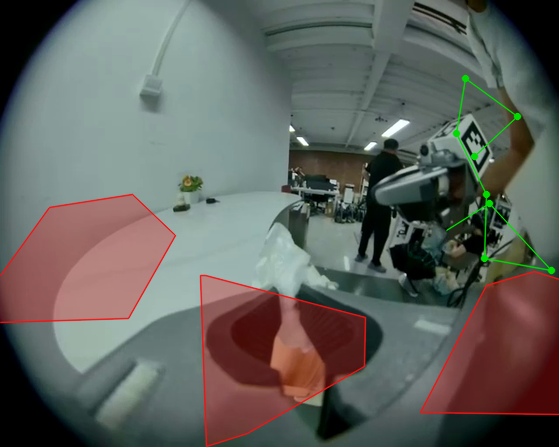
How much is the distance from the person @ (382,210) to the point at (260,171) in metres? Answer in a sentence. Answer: From the person @ (382,210) to the point at (260,171) it is 1.40 m.
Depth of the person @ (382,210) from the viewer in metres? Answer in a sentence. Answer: The scene depth at the person @ (382,210) is 1.29 m.
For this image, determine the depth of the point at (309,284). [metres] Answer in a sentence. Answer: The photo places the point at (309,284) at a depth of 0.11 m.
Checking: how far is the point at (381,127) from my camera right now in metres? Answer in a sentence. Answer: The point at (381,127) has a depth from the camera of 2.49 m.
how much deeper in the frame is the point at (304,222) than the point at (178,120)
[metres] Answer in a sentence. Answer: From the camera, the point at (304,222) is more distant than the point at (178,120) by 1.37 m.
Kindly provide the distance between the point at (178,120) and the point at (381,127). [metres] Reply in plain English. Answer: Straight-line distance, the point at (178,120) to the point at (381,127): 4.15 m.
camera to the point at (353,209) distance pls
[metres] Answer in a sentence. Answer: The point at (353,209) sits 3.21 m from the camera.
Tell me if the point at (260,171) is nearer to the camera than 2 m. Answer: yes
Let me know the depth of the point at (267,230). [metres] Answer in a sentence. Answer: From where the picture was taken, the point at (267,230) is about 0.38 m away.
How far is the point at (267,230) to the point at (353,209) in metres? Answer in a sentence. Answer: A string stretched from the point at (267,230) to the point at (353,209) would measure 3.42 m.
